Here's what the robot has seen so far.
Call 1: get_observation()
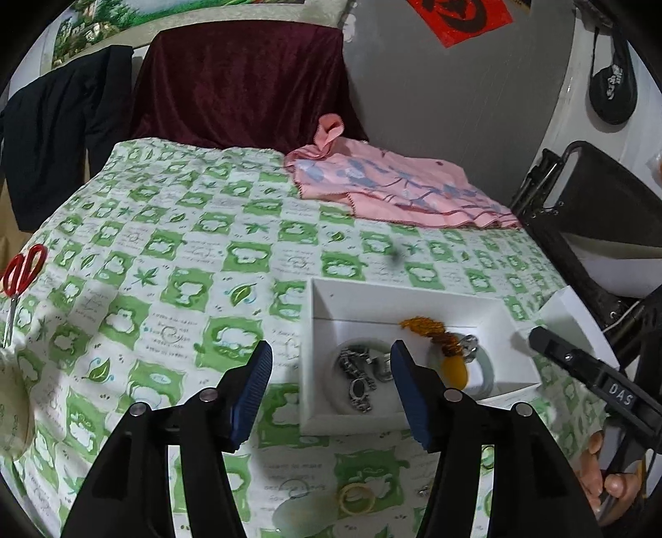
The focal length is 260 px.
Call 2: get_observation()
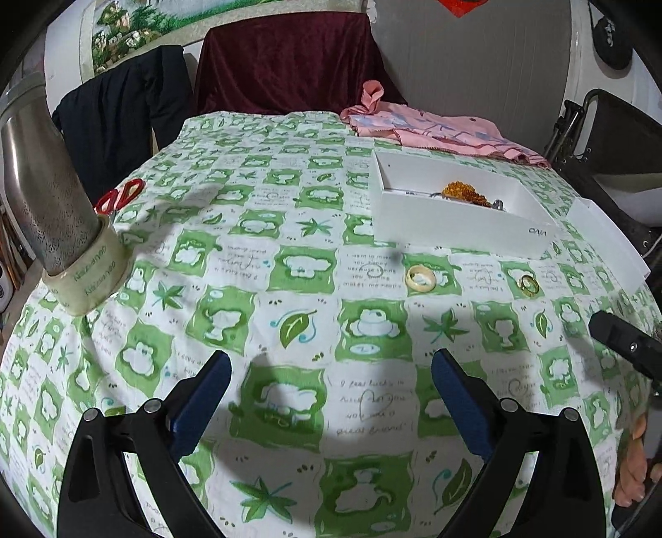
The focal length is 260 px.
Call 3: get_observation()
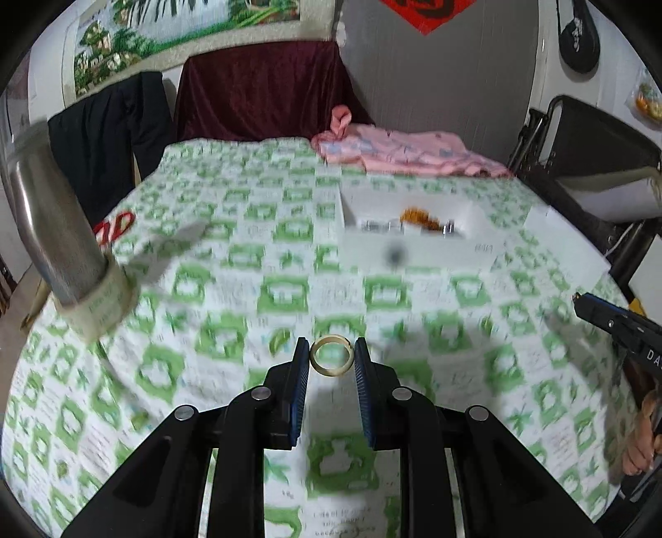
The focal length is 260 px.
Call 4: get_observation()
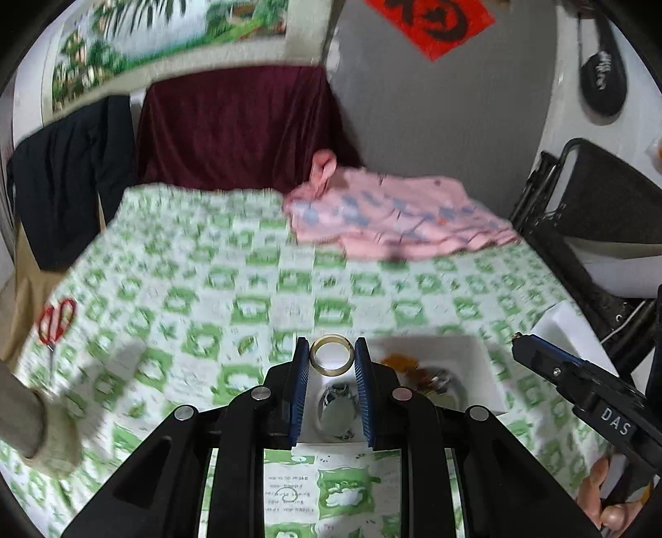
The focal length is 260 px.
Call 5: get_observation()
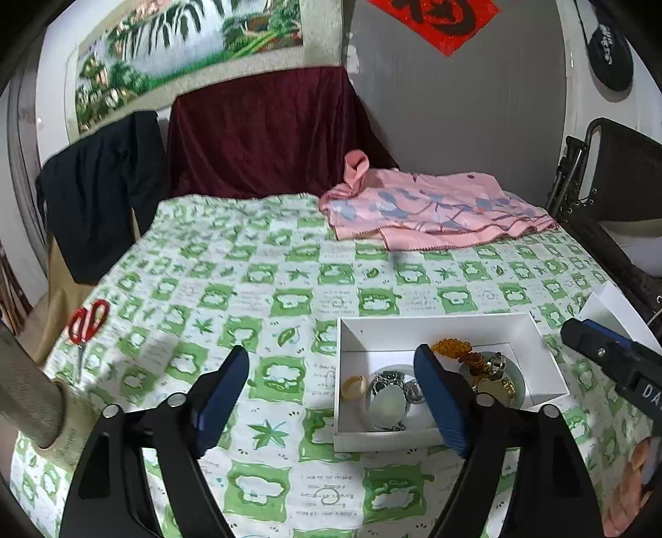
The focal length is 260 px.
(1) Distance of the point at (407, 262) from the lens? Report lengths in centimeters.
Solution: ~33.0 cm
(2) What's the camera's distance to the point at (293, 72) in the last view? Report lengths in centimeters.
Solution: ~37.6 cm
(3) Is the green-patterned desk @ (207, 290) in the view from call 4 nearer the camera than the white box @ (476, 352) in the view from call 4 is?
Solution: no
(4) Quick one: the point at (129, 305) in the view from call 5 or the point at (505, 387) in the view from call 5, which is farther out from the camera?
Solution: the point at (129, 305) in the view from call 5
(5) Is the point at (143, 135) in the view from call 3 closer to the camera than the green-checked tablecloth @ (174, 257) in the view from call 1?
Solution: no
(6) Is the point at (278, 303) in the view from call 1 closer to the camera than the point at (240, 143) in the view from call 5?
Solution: yes
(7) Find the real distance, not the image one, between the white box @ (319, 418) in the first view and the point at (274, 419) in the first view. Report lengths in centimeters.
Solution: ~4.9 cm
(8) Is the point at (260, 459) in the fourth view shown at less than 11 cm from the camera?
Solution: yes
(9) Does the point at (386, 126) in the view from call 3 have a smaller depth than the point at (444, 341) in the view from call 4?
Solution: no
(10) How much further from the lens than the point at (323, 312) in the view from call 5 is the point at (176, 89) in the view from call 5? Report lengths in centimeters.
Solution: ~22.8 cm
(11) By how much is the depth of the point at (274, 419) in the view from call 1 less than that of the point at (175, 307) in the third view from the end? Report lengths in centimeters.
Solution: 6.2 cm
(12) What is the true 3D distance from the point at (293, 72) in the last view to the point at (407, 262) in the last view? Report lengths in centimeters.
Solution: ~43.2 cm
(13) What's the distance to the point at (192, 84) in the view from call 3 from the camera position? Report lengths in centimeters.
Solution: ~43.8 cm
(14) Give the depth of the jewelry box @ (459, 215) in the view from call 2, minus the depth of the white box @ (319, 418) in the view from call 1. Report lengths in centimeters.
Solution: 7.3 cm
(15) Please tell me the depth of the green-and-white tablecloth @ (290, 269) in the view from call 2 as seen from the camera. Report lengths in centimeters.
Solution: ~17.7 cm
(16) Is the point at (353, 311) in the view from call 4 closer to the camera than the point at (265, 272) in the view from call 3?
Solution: no
